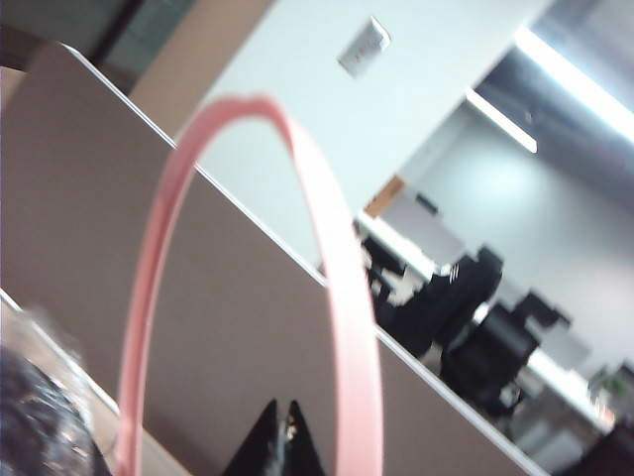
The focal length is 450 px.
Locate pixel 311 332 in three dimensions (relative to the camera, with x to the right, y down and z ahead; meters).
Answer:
(-0.013, 0.113, 0.531)

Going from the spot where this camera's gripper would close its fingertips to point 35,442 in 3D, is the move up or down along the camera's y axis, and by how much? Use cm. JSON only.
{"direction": "down", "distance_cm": 6.6}

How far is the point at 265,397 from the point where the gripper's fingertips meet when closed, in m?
0.490

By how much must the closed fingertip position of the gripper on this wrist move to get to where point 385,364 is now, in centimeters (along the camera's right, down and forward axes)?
(8.1, 10.9, 41.9)

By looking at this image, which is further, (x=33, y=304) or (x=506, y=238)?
(x=506, y=238)

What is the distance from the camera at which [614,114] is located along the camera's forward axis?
450.6 centimetres

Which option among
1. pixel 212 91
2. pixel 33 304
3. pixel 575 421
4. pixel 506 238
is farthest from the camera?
pixel 506 238

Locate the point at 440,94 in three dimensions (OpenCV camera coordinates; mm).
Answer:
(560, -675, 2152)

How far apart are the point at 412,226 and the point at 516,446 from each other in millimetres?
2195

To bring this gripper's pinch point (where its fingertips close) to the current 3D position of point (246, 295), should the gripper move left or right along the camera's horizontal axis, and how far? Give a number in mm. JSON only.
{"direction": "left", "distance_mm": 84}

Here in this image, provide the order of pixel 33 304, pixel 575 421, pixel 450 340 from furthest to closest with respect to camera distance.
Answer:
pixel 575 421, pixel 450 340, pixel 33 304

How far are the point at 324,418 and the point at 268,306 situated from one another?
0.489ft

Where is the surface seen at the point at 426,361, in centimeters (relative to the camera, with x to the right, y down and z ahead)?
(80.1, 96.4, 348.6)

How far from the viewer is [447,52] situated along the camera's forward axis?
6.727ft

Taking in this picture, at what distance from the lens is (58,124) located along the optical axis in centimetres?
57.9

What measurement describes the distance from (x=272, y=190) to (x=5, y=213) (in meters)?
1.504

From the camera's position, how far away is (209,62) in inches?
72.87

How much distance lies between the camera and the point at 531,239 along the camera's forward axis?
5.332m

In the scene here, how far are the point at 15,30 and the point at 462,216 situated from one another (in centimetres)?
472.8

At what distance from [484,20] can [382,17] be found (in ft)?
1.666

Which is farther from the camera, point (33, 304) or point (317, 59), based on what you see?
point (317, 59)

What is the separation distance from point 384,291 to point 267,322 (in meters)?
2.534

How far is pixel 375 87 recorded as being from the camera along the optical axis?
79.44 inches

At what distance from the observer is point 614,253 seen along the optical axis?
4947mm

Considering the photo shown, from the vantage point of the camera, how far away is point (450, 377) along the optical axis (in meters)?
3.211

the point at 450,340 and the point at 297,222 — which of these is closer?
the point at 297,222

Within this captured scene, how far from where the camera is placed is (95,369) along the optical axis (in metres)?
0.611
